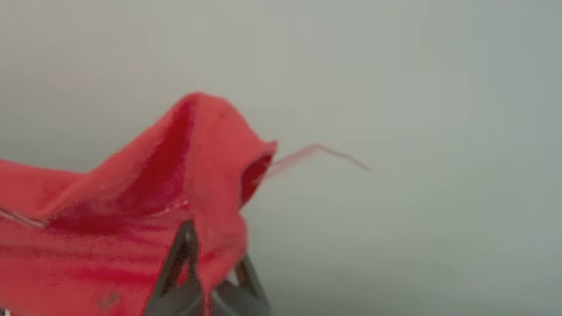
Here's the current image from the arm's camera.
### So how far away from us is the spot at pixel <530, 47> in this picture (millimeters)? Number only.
224

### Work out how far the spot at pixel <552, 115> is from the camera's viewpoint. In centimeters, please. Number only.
24.0

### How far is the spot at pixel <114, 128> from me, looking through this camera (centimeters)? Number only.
27.3

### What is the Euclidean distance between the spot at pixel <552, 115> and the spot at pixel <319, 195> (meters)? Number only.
0.131

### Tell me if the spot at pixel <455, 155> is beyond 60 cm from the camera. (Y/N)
N

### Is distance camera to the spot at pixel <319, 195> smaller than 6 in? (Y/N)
N

